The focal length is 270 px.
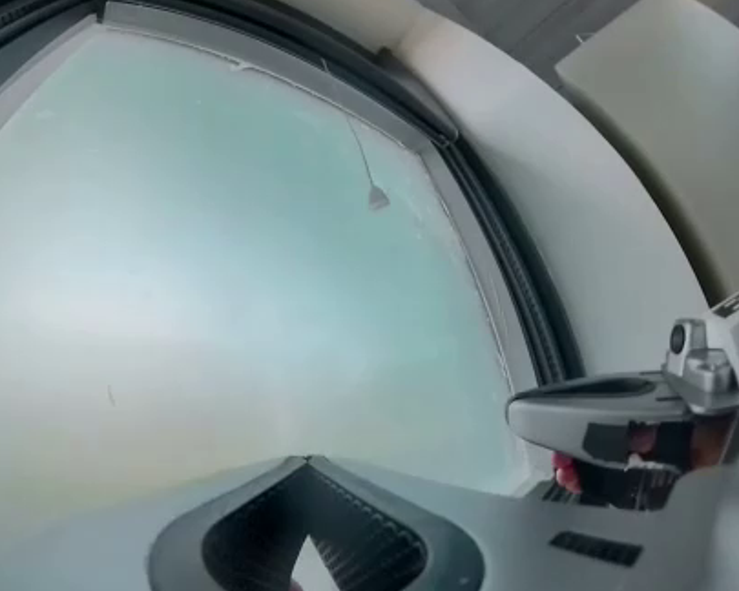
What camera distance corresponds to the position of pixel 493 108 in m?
0.670

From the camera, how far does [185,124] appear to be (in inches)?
9.60

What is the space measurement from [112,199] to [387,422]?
30.7cm

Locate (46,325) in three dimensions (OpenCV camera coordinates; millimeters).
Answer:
(-188, 11, 94)

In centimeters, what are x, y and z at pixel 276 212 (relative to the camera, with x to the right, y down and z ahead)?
(-9.3, -8.8, 27.0)

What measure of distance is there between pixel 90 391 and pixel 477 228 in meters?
0.635

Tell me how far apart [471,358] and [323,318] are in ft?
0.846

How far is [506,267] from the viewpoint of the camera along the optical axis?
51.8 cm

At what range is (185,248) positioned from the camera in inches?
7.22

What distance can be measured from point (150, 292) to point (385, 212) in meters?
0.351

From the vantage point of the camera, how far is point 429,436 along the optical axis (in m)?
0.272

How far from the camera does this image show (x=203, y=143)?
0.249 meters

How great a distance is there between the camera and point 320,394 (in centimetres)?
20.7

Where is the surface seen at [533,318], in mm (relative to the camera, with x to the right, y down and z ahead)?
(286, 33, 465)

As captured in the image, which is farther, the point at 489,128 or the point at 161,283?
the point at 489,128

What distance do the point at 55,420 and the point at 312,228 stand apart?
0.279 metres

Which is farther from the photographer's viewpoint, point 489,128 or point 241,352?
point 489,128

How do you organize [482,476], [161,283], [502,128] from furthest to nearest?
1. [502,128]
2. [482,476]
3. [161,283]

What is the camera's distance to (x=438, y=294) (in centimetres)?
41.8

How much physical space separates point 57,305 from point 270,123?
1.179ft

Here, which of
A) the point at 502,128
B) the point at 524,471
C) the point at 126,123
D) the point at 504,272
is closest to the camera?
the point at 126,123

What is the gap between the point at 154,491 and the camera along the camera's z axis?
99 millimetres
